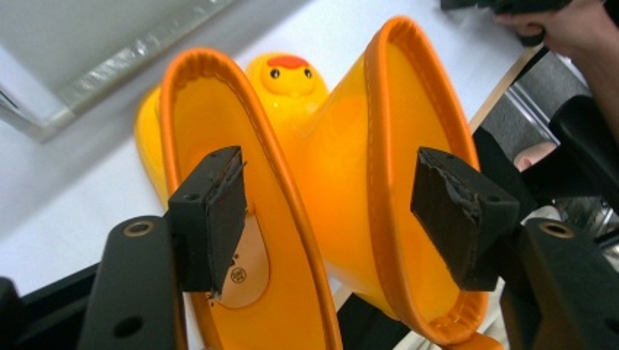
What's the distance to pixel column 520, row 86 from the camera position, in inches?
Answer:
Close to 51.6 inches.
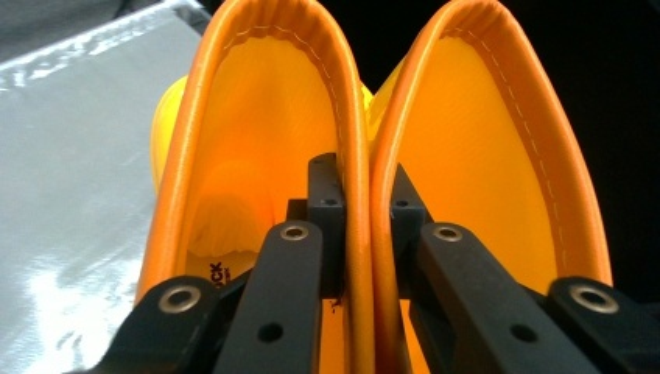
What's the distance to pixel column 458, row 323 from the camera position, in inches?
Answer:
Close to 2.3 inches.
